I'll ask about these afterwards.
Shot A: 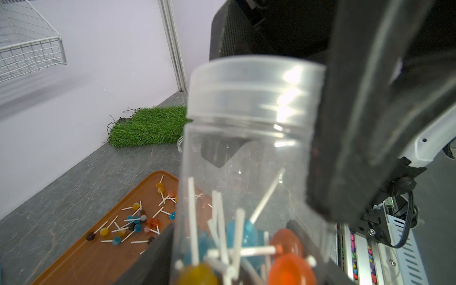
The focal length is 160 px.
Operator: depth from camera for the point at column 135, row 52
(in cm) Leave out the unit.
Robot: 59
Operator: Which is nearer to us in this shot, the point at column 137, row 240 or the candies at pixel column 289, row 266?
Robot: candies at pixel column 289, row 266
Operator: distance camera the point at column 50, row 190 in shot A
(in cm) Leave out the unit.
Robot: 42
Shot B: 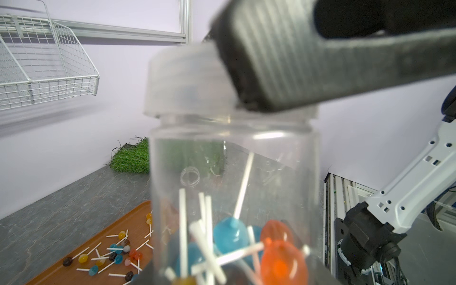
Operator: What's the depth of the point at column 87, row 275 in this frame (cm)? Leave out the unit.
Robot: 30
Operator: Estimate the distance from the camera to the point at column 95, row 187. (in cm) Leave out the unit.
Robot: 48
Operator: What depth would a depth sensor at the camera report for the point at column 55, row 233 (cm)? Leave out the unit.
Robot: 36
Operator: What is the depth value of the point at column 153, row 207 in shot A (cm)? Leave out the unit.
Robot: 38
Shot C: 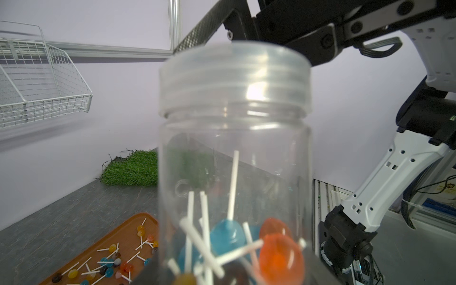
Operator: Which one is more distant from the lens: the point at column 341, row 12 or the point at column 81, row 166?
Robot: point at column 81, row 166
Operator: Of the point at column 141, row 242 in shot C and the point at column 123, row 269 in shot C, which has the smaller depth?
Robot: point at column 123, row 269 in shot C
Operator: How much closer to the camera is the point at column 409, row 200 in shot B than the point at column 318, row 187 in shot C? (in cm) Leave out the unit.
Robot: 40
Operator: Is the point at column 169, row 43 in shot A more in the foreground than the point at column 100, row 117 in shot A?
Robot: No.
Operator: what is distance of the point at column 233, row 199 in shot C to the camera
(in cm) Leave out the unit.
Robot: 5
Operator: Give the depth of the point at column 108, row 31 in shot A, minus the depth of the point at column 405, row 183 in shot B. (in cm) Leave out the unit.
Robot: 23
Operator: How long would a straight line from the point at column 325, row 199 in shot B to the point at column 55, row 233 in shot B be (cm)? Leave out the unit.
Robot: 74
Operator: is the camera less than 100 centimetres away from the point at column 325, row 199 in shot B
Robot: Yes.
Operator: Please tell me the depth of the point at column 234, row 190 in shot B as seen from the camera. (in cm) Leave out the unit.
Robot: 8
